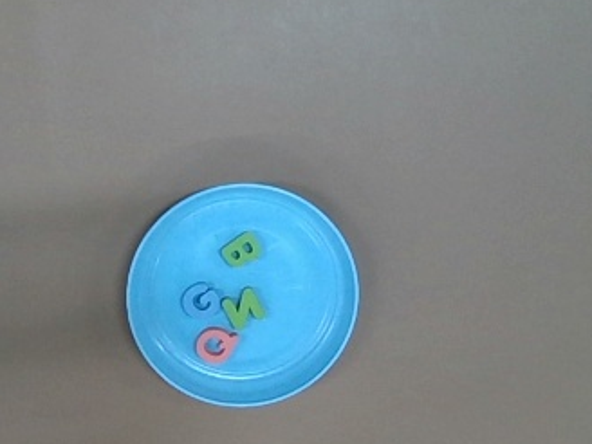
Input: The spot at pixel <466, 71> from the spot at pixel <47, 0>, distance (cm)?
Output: Roughly 34.7 cm.
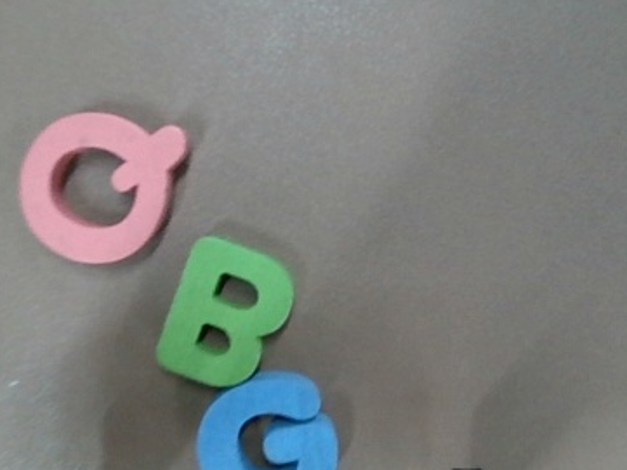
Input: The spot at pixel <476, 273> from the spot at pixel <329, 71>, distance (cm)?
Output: Roughly 5.6 cm.
